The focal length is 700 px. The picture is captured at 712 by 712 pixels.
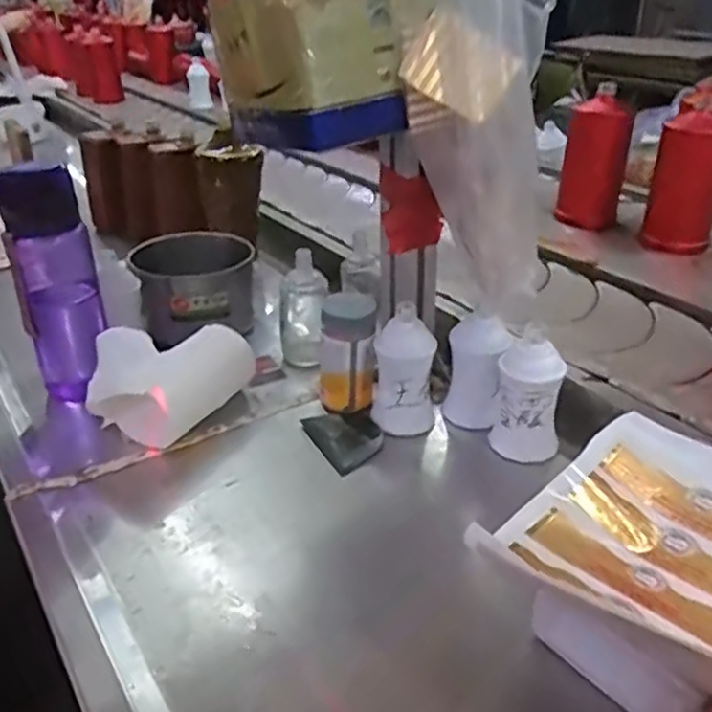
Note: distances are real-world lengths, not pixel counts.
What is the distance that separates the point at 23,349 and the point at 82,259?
64.4cm

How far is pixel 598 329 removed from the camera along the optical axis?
76.1 cm

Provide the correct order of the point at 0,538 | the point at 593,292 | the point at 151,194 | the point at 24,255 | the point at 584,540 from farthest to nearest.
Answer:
the point at 0,538 → the point at 151,194 → the point at 593,292 → the point at 24,255 → the point at 584,540

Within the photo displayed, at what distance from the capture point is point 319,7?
46.8 centimetres

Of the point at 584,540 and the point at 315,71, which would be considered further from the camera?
the point at 315,71

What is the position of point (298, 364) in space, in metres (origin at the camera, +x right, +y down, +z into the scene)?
(-0.063, 0.009, 0.758)

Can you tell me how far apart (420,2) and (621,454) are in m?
0.357

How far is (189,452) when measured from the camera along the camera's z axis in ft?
2.078

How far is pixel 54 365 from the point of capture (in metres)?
0.693

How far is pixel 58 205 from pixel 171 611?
36.2 cm

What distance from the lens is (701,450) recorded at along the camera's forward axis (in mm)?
518

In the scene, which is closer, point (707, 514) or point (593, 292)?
point (707, 514)

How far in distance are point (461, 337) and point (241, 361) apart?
22.1 centimetres

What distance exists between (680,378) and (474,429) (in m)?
0.206

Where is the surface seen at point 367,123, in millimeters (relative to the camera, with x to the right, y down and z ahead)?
(9, -169, 509)

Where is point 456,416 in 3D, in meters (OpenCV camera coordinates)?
(0.096, 0.058, 0.661)

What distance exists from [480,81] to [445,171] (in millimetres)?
76

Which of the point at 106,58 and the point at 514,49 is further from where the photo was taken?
the point at 106,58

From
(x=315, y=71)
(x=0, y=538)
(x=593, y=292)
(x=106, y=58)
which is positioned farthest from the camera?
(x=106, y=58)

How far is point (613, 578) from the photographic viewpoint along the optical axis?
1.374 ft

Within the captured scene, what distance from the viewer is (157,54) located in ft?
7.963

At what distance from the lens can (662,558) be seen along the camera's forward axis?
0.438m

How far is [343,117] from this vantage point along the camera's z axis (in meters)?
0.495
